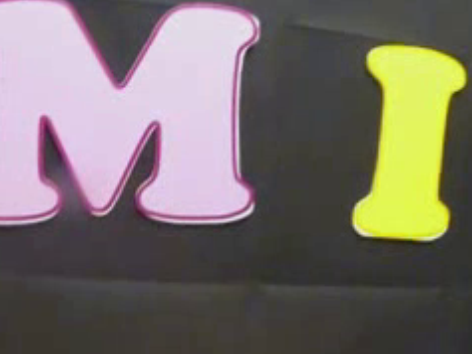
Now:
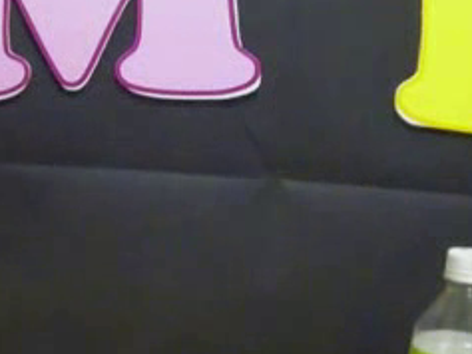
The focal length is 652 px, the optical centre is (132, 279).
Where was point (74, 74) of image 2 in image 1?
[101, 201]
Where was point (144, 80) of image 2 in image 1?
[159, 207]
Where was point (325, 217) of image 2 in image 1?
[294, 312]
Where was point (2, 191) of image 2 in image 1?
[34, 299]
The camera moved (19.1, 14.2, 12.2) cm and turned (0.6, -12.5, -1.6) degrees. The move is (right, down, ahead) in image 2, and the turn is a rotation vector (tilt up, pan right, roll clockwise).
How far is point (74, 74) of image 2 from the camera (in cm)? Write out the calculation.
In image 1: (101, 201)
Lens distortion: too large to triangulate
Depth by eye ≈ 64.6 cm
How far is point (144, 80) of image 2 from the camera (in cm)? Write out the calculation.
In image 1: (159, 207)
Lens distortion: too large to triangulate
Depth by eye ≈ 64.3 cm
